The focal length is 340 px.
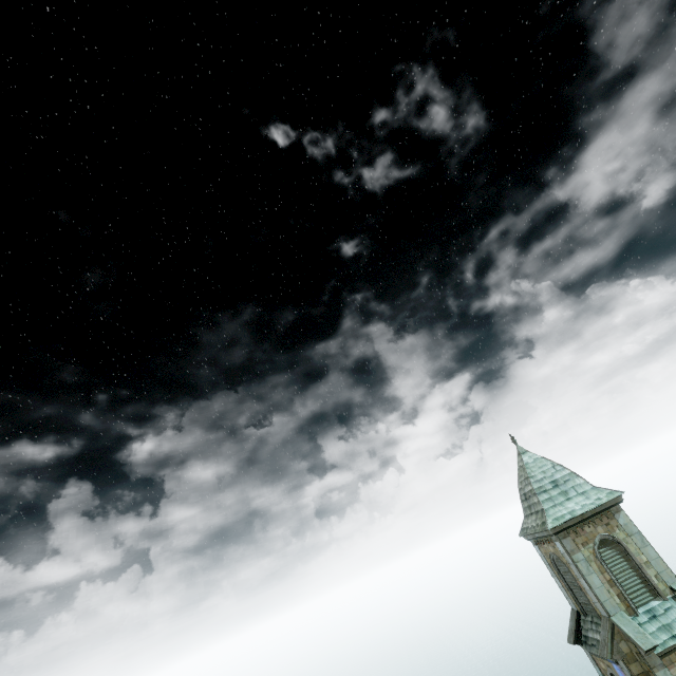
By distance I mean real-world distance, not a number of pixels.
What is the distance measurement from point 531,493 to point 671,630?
8704mm

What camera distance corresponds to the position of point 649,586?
790 inches

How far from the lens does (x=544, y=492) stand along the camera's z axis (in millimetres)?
23906

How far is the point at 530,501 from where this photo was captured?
25.1m

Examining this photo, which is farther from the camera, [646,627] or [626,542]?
[626,542]

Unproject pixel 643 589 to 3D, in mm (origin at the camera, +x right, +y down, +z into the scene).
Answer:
(18108, 14918, 20016)

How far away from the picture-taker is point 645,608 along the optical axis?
63.9 ft

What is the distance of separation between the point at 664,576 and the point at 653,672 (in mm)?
5167

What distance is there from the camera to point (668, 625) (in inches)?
731

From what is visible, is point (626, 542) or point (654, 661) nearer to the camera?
point (654, 661)

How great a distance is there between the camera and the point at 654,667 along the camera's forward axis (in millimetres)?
17641

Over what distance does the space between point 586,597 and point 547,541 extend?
10.7ft

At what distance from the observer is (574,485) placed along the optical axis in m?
23.9

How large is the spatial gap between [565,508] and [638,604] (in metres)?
5.53

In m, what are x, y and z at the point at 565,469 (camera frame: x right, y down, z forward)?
(16.69, 9.64, 24.78)

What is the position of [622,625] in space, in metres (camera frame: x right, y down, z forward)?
(15.91, 16.09, 18.89)

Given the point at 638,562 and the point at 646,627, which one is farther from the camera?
the point at 638,562

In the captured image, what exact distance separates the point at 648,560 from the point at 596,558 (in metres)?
2.91

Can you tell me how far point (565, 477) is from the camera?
958 inches

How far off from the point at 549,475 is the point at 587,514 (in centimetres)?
310

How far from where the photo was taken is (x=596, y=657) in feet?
69.7
